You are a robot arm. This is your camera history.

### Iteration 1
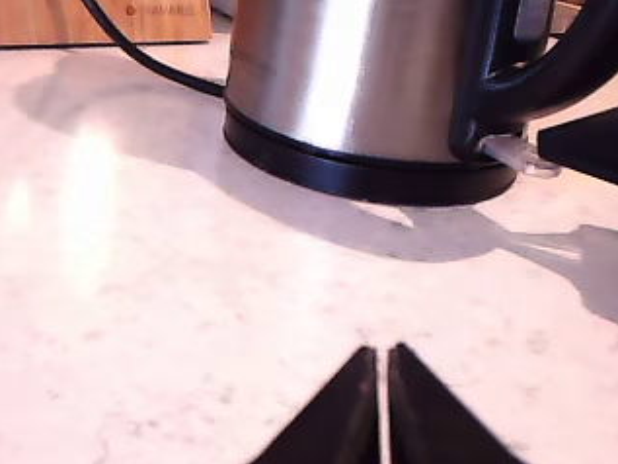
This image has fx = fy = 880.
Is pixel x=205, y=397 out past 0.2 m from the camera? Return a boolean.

true

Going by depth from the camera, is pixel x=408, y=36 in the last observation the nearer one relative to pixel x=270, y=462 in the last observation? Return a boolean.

false


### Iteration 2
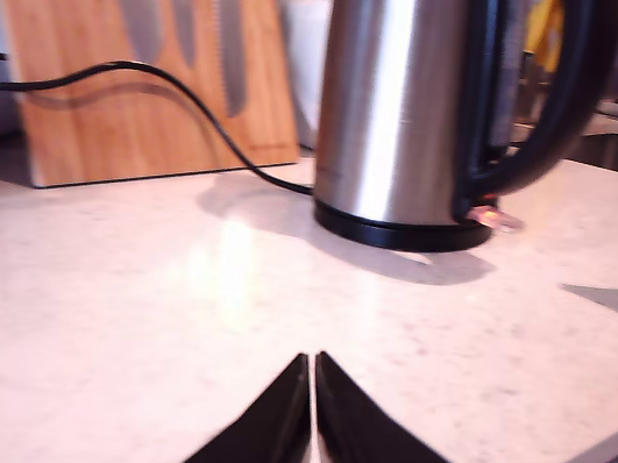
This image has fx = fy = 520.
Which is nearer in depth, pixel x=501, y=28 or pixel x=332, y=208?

pixel x=501, y=28

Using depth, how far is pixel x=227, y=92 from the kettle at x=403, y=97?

around 0.287 m

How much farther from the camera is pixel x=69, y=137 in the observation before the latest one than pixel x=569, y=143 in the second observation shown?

0.097 m

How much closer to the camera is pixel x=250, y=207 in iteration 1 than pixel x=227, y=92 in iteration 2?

0.225 m

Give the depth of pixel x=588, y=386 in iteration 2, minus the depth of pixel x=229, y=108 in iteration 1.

-0.184 m

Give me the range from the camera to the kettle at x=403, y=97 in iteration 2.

around 0.360 m

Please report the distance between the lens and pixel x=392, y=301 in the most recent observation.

around 0.314 m

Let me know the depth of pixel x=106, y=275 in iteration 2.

around 0.323 m

